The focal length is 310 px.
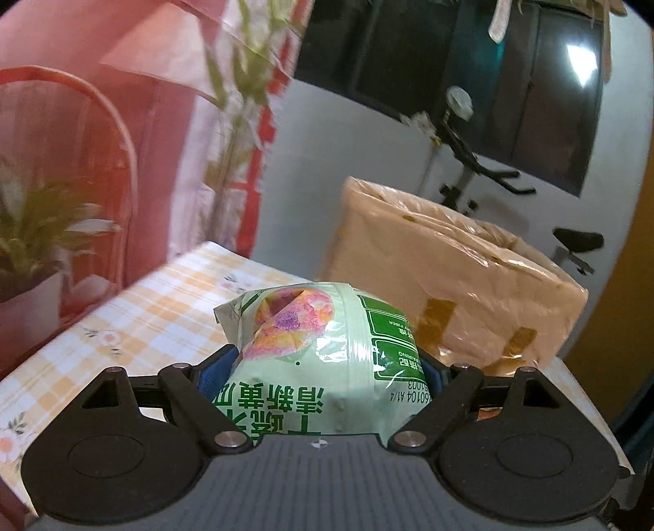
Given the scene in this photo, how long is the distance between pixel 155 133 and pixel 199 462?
47.3cm

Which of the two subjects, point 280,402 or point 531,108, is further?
point 531,108

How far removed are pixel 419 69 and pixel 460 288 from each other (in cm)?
181.0

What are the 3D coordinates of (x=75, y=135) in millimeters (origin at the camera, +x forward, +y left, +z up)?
(238, 282, 164)

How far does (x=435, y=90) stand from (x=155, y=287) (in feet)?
6.368

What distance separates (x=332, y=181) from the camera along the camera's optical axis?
1.335 meters

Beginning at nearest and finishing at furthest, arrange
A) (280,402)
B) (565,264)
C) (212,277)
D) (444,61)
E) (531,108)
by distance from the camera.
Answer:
(280,402) → (212,277) → (565,264) → (531,108) → (444,61)

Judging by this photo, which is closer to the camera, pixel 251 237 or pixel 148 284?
pixel 148 284

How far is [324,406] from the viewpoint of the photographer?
93 millimetres

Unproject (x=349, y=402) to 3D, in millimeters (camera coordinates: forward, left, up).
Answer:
(94, -10, -41)

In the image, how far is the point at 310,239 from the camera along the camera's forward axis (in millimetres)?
1413

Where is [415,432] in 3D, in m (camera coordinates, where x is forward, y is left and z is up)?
(0.061, -0.022, -0.035)

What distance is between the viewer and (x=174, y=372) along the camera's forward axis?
0.295ft

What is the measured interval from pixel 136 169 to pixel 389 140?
4.383 feet

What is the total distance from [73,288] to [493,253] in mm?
500

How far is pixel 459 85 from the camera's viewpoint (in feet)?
5.100

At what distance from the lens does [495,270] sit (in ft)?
0.793

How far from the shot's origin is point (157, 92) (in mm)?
335

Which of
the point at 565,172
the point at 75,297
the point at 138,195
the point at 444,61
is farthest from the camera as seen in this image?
the point at 444,61

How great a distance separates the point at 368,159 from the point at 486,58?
123.0cm

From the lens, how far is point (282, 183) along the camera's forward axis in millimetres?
1179

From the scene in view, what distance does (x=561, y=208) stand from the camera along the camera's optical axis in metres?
1.093

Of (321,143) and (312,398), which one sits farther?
(321,143)
